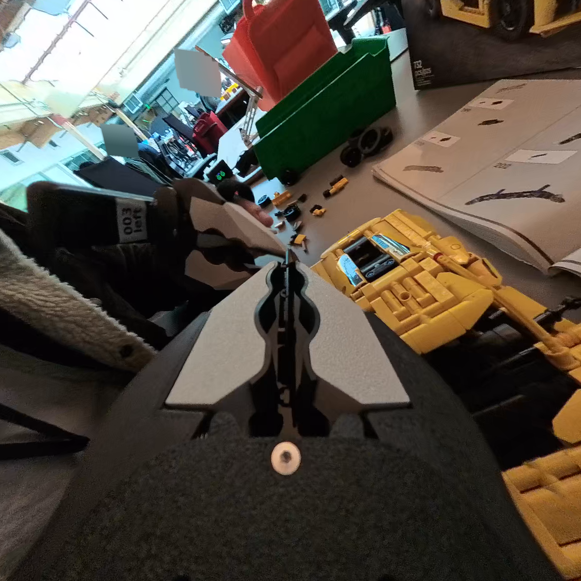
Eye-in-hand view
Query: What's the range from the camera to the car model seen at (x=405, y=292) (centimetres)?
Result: 15.5 cm
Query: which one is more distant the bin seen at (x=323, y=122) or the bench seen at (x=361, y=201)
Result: the bin
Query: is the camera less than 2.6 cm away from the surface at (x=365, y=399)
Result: no
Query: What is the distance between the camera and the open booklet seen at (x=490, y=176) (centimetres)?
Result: 24.5 cm
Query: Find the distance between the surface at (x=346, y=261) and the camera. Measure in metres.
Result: 0.214 m
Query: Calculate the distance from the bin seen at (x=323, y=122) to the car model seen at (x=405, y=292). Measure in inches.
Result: 17.7 in
